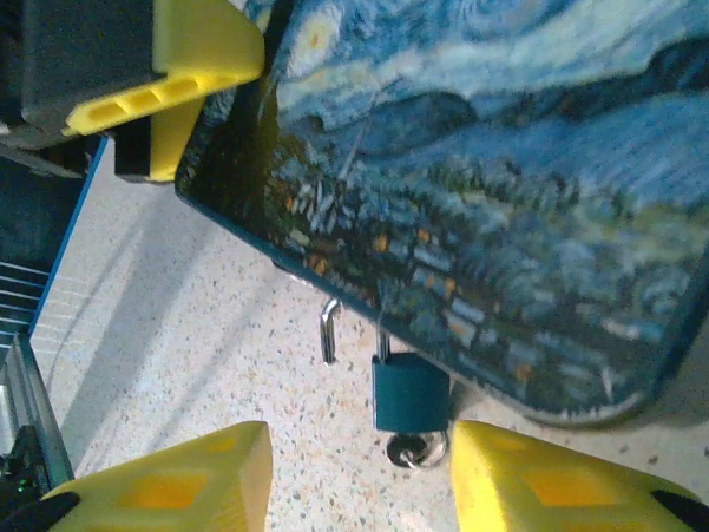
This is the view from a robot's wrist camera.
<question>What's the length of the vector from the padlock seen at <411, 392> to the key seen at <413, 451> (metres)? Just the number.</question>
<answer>0.026</answer>
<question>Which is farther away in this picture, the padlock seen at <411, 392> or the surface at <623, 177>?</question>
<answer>padlock seen at <411, 392></answer>
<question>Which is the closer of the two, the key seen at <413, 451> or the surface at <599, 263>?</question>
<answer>surface at <599, 263></answer>
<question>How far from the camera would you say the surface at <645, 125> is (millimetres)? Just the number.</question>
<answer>63</answer>
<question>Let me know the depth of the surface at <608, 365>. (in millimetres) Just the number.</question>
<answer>59</answer>
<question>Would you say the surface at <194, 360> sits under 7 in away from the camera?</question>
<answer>No</answer>
